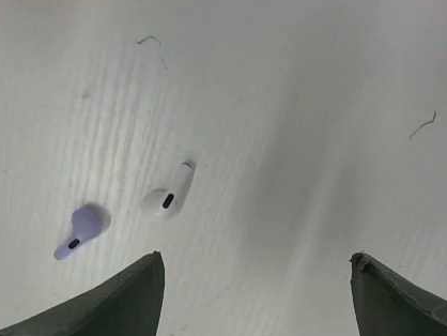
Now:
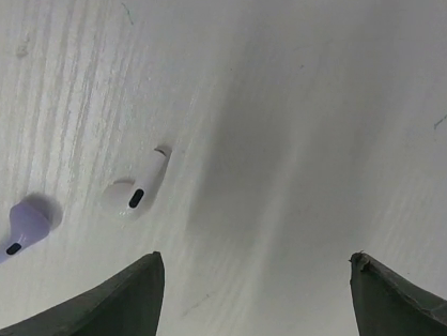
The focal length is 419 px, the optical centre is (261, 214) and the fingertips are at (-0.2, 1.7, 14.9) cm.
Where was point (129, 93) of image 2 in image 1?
[163, 120]
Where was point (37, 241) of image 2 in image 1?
[91, 240]
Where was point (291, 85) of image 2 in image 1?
[288, 109]
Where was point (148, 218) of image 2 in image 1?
[178, 220]
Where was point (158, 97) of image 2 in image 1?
[186, 123]
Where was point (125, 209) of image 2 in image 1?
[159, 210]
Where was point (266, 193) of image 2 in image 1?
[274, 196]
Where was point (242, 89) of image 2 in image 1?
[250, 114]
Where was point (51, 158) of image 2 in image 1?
[104, 173]
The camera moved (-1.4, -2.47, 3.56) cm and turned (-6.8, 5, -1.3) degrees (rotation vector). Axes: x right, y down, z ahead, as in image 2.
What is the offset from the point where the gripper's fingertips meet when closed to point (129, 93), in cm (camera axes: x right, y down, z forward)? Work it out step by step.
Same point in image 1: (163, 120)
Lens distortion: small
Without the rotation = (163, 120) rotated by (6.8, -5, 1.3) degrees = (122, 60)
Shift in y = 60 - 93 = -33 px
Pixels from centre = 60 - 214 = -154 px
Depth = (focal length * move down - pixels from centre * move ahead) / shift = (419 * (-2.47) - (-154) * 3.56) / (-33) = (-1034.93 - (-548.24)) / (-33) = -486.69 / (-33) = 14.7 cm
Right of the camera = (x - centre x) * depth / focal length = (129 - 261) * 14.7 / 419 = -4.6 cm
Down from the camera = (y - centre y) * depth / focal length = (93 - 214) * 14.7 / 419 = -4.2 cm
From the fingertips = (right, down, depth) - fingertips = (-4.6, -4.2, 14.7) - (-0.2, 1.7, 14.9) = (-4.4, -5.9, -0.2) cm
Would closing now pinch that exact spot? no
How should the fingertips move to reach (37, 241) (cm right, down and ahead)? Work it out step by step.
Same point in image 1: (91, 240)
Lens distortion: small
Without the rotation = (91, 240) rotated by (6.8, -5, 1.3) degrees = (47, 186)
Shift in y = 186 - 241 = -55 px
Pixels from centre = 186 - 214 = -28 px
Depth = (focal length * move down - pixels from centre * move ahead) / shift = (419 * (-2.47) - (-28) * 3.56) / (-55) = (-1034.93 - (-99.68)) / (-55) = -935.25 / (-55) = 17.0 cm
Right of the camera = (x - centre x) * depth / focal length = (37 - 261) * 17.0 / 419 = -9.1 cm
Down from the camera = (y - centre y) * depth / focal length = (241 - 214) * 17.0 / 419 = 1.1 cm
From the fingertips = (right, down, depth) - fingertips = (-9.1, 1.1, 17.0) - (-0.2, 1.7, 14.9) = (-8.9, -0.6, 2.1) cm
Would closing now pinch that exact spot? no
